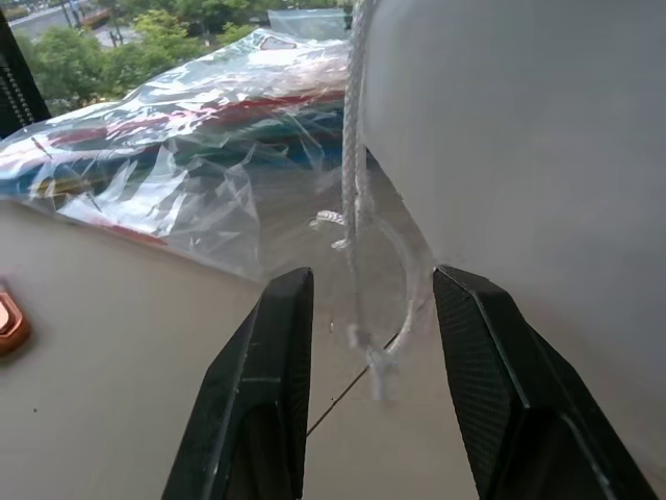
<question>Compute the depth of point column 564, row 361 in camera coordinates. I need it in centimeters. No need to be exact. Answer in a sentence.</question>
<answer>Point column 564, row 361 has a depth from the camera of 6 centimetres.</answer>
<question>Based on this photo, what's the distance between point column 307, row 152 and point column 201, row 188 (centimeters)? No need to be exact. Reply in plain English.</question>
<answer>Straight-line distance, point column 307, row 152 to point column 201, row 188: 8 centimetres.</answer>
<question>Is it the case that point column 224, row 361 is closer to the camera than point column 290, row 97? True or false?</question>
<answer>true</answer>
